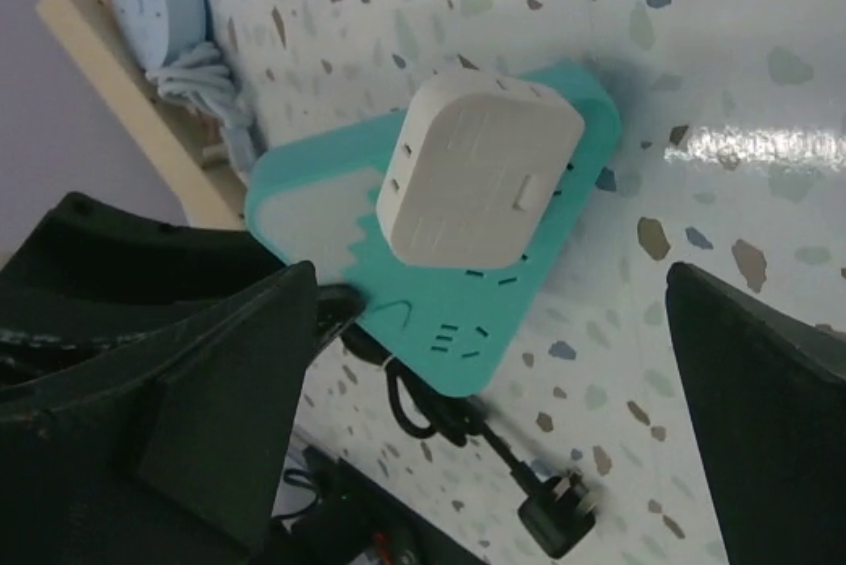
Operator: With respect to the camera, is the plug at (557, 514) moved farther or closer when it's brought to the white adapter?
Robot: Closer.
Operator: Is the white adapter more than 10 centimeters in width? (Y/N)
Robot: N.
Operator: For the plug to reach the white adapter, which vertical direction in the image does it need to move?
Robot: Up.
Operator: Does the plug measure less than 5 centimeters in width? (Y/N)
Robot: Y.
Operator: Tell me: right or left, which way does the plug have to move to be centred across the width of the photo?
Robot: Left.
